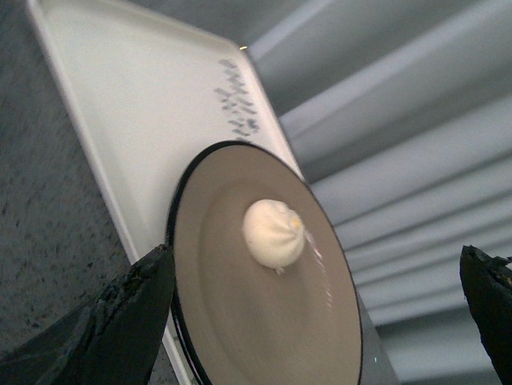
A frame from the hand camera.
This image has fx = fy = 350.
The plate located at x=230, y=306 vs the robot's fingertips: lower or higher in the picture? lower
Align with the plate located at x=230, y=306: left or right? left
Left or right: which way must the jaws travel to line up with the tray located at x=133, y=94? left
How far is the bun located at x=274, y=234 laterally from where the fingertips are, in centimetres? 1.5 cm to the left
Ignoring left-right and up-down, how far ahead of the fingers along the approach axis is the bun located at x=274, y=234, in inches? 5.5 in
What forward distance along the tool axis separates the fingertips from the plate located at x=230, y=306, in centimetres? 8.9 cm
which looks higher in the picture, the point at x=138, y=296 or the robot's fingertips the robot's fingertips
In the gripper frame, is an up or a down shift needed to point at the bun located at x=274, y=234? down
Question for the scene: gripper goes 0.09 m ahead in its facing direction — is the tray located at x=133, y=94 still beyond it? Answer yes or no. yes
